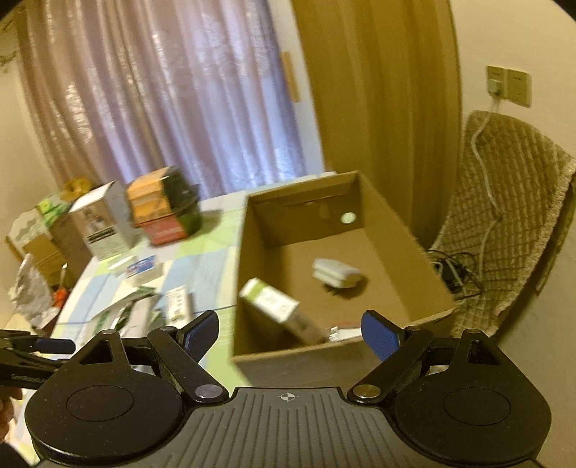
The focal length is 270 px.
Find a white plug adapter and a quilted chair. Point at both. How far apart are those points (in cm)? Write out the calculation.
White plug adapter: at (337, 274), depth ≈ 38.6 cm
Quilted chair: at (504, 223), depth ≈ 53.0 cm
Gap in the image plane ≈ 49.9 cm
Depth gap = 53.0 − 38.6 = 14.4 cm
Straight-line distance = √(gap in the image plane² + depth gap²) = √(49.9² + 14.4²) = 51.9 cm
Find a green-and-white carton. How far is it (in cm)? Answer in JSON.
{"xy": [274, 306], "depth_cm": 27.1}
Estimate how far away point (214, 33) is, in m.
1.085
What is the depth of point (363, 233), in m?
0.524
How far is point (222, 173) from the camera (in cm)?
164.3
